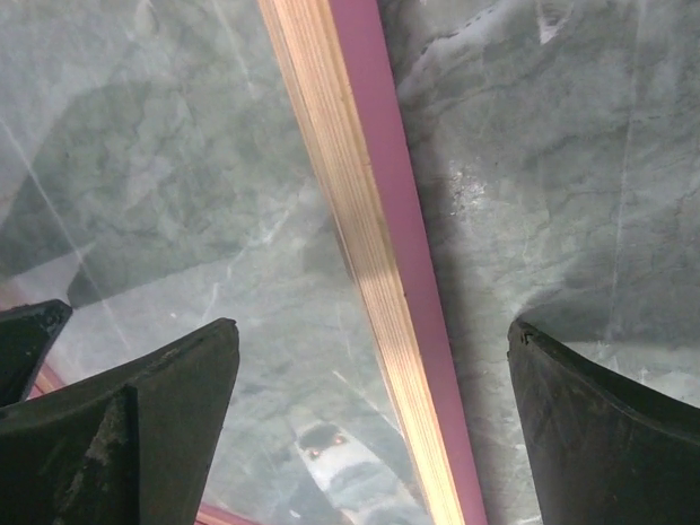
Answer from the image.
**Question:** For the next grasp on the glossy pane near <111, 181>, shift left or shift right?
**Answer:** The answer is left.

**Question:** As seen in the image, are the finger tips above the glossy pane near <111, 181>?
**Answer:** No.

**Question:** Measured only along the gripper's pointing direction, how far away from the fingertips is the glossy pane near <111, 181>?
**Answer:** The glossy pane near <111, 181>: 6.2 cm.

